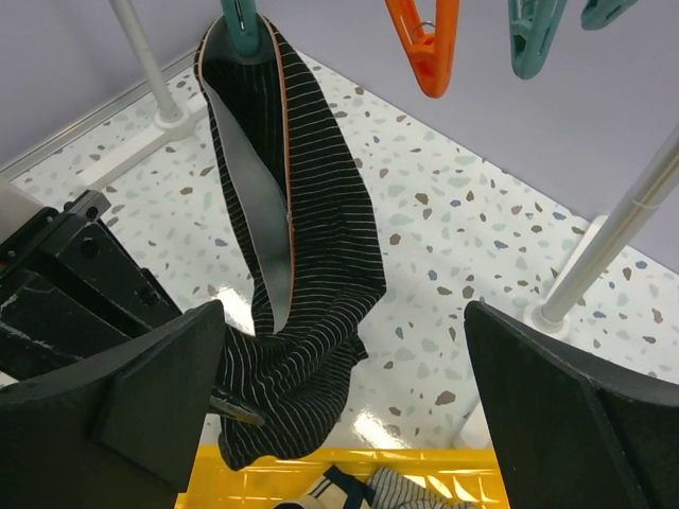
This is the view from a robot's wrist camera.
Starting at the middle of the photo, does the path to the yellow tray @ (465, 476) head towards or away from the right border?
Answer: Towards
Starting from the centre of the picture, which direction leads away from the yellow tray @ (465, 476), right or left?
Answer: Left
